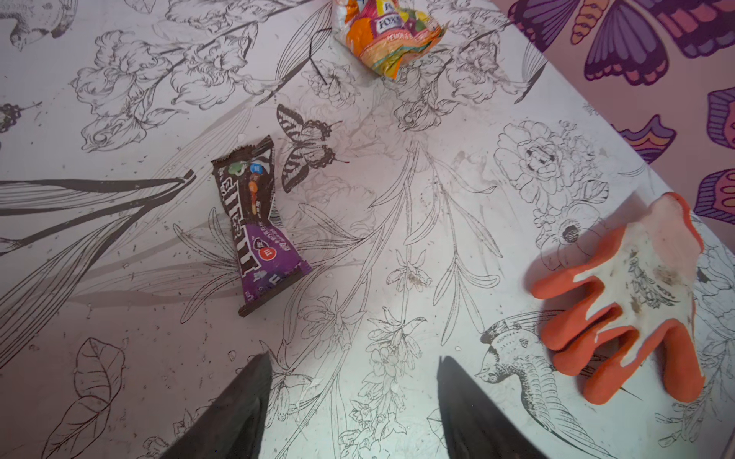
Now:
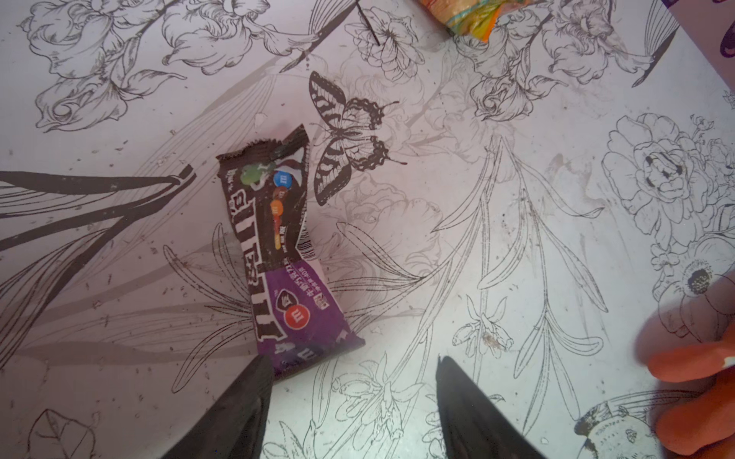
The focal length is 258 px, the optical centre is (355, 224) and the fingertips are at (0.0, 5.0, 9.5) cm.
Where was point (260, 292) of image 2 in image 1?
[242, 239]
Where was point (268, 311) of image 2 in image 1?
[248, 250]
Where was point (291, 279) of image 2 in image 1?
[264, 234]
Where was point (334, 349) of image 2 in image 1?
[293, 273]
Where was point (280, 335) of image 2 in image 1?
[256, 266]
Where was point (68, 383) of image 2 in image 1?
[105, 319]
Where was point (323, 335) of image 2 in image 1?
[286, 264]
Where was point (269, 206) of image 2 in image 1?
[248, 185]
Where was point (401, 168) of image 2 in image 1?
[345, 165]
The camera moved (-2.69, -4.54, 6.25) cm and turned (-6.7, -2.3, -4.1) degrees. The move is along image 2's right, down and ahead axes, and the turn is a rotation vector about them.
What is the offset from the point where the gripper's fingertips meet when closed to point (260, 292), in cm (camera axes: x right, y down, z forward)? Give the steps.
Match in image 1: (242, 239)
Lens distortion: small
Without the rotation = (242, 239) rotated by (6.7, 2.3, 4.1) degrees = (254, 201)
Parallax in y = 201 - 292 = -91 px
Pixels from centre = 201 - 224 = -23 px
Depth = (focal length · move down - pixels from centre · move ahead) / parallax = (258 · (-4.54) - (-23) · 6.25) / (-91) = (-1171.32 - (-143.75)) / (-91) = -1027.57 / (-91) = 11.3 cm
Right of the camera ≈ -4.2 cm
Down from the camera ≈ 2.8 cm
From the fingertips = (right, down, depth) - fingertips = (-4.2, 2.8, 11.3) - (0.0, 5.0, 9.5) = (-4.2, -2.2, 1.8) cm
Between the fingers? no
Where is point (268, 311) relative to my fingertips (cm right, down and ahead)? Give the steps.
Match in image 1: (248, 250)
Lens distortion: small
Without the rotation = (248, 250) rotated by (6.7, 2.3, 4.1) degrees = (260, 212)
Parallax in y = 212 - 311 = -99 px
Pixels from centre = 212 - 224 = -12 px
Depth = (focal length · move down - pixels from centre · move ahead) / parallax = (258 · (-4.54) - (-12) · 6.25) / (-99) = (-1171.32 - (-75)) / (-99) = -1096.32 / (-99) = 11.1 cm
Right of the camera ≈ -3.8 cm
Down from the camera ≈ 3.5 cm
From the fingertips = (right, down, depth) - fingertips = (-3.8, 3.5, 11.1) - (0.0, 5.0, 9.5) = (-3.8, -1.5, 1.6) cm
Between the fingers? no
